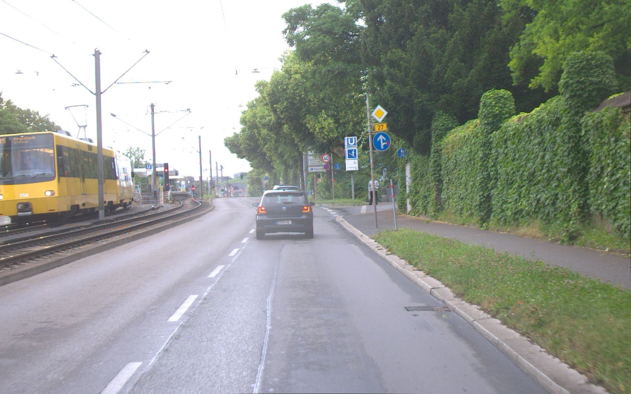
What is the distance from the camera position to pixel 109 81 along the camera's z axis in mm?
48824

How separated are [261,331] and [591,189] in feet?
36.1

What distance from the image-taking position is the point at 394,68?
129ft

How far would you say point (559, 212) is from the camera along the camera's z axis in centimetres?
2317

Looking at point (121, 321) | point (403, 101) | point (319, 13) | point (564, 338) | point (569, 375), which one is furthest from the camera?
point (319, 13)

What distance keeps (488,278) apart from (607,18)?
1718cm

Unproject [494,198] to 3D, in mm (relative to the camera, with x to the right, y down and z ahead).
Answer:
(4753, 143, 29520)

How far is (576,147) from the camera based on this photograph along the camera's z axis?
70.1 feet

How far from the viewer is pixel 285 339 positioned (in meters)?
11.3

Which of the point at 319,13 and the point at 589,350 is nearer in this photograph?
the point at 589,350

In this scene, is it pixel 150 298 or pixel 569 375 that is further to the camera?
pixel 150 298

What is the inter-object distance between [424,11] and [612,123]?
21.4 m

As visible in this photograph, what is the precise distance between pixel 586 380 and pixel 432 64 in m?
30.9

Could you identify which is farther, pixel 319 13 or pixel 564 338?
pixel 319 13

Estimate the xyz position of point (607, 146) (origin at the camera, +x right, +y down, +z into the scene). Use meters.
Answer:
(5.29, -0.83, 20.23)

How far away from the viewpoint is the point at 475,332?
1154 centimetres

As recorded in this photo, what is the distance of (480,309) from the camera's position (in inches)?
512

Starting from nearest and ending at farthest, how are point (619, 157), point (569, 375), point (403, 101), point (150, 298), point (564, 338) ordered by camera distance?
point (569, 375) < point (564, 338) < point (150, 298) < point (619, 157) < point (403, 101)

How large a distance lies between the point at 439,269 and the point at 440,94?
22.5 m

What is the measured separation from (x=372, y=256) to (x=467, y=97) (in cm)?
1432

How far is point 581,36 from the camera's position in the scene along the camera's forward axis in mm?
35685

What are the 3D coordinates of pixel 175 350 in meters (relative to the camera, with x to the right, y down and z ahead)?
(-1.32, 1.49, 10.72)

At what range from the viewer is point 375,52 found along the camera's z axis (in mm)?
42277
